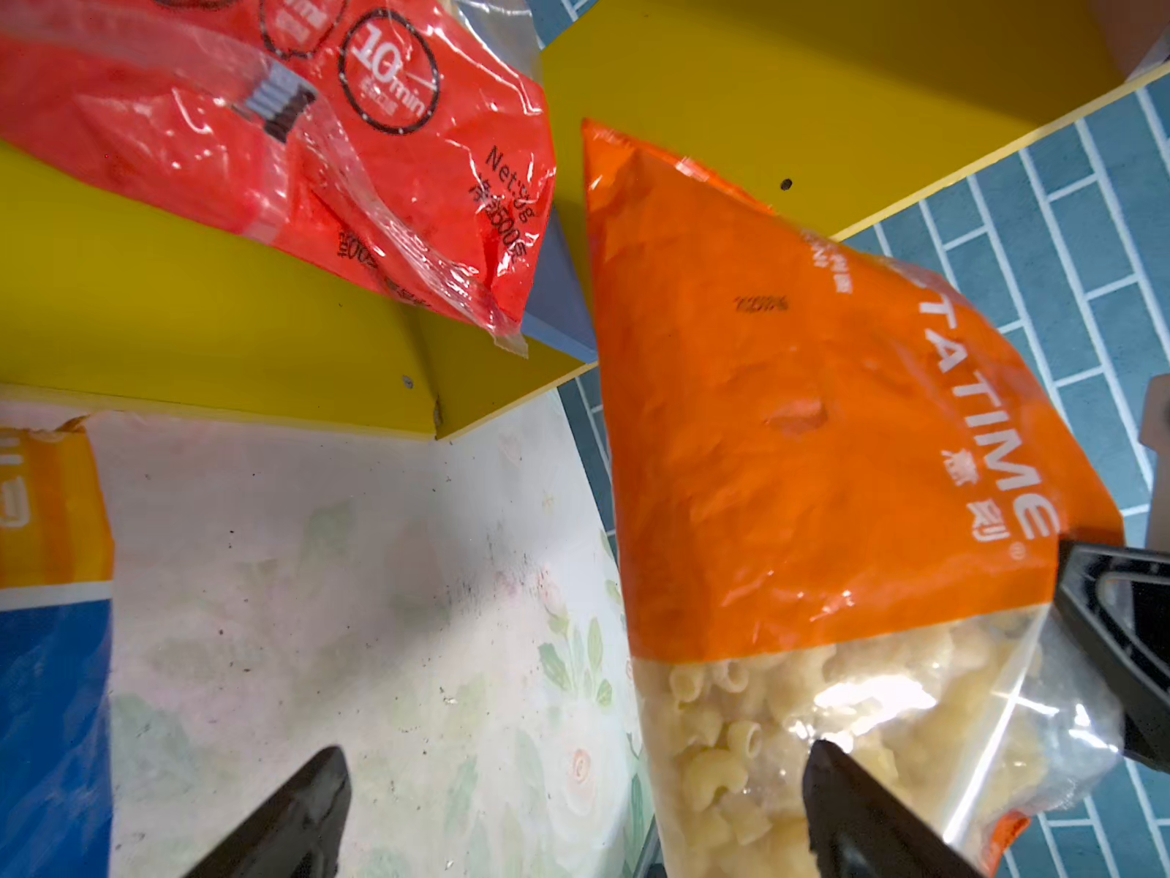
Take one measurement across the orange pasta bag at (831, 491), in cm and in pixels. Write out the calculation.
True span ~ 16.3 cm
Endpoints: (616, 512), (1091, 467)
Apparent span = sqrt((1091 - 616)**2 + (512 - 467)**2) = 477 px
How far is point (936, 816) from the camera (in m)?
0.132
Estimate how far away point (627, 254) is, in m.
0.177
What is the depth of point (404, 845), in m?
0.254
